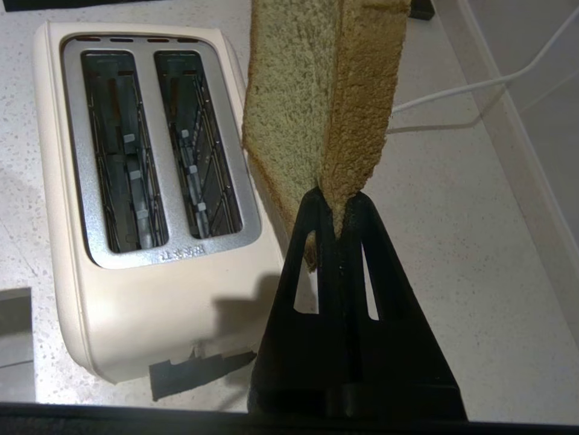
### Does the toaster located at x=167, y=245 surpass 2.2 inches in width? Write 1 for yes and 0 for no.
1

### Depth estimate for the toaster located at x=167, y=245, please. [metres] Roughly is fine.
~0.21 metres.

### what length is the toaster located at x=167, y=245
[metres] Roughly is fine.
~0.21 metres.

